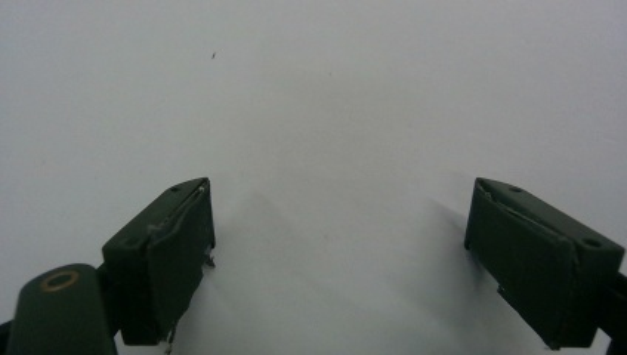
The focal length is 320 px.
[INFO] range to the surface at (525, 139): 12.1 cm
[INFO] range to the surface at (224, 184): 11.2 cm
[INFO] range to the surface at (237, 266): 9.8 cm
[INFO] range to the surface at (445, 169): 11.5 cm
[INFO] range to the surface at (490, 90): 13.3 cm
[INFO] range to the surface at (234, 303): 9.3 cm
